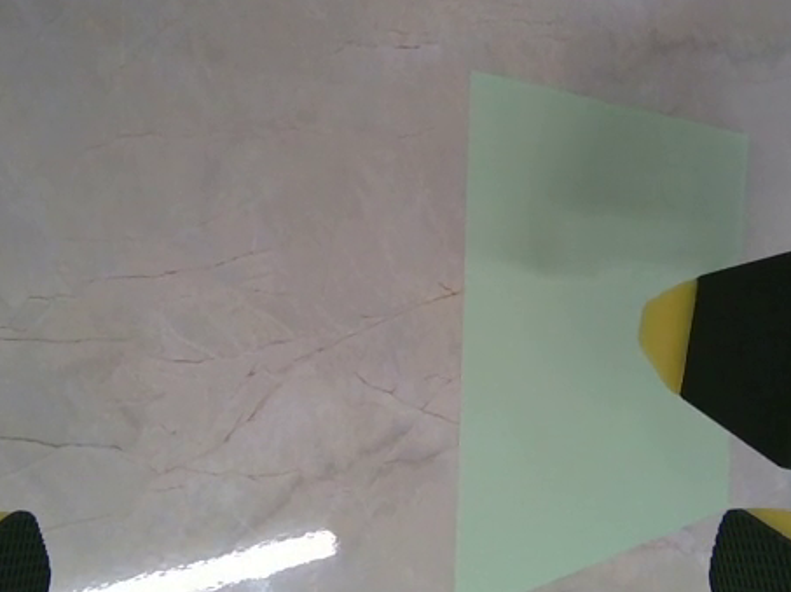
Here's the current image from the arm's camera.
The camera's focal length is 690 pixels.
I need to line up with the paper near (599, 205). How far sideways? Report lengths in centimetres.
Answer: 9.1 cm to the right
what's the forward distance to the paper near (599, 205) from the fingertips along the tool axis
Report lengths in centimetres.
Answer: 19.2 cm
